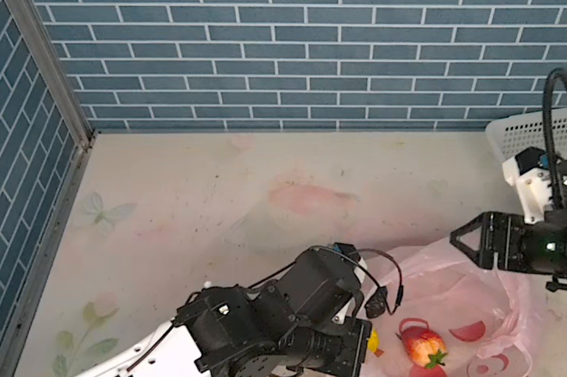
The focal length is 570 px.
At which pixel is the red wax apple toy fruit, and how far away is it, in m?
(424, 347), 0.882 m
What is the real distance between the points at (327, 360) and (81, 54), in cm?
83.0
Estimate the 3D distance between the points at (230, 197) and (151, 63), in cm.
31.1
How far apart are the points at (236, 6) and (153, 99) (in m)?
0.303
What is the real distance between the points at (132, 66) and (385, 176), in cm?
55.5
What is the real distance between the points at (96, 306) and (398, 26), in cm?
73.5
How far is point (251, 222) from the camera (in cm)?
109.8
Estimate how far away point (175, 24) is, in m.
1.073
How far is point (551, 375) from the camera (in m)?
0.900
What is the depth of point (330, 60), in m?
1.137
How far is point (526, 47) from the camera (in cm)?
111.7
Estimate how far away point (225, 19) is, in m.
1.068
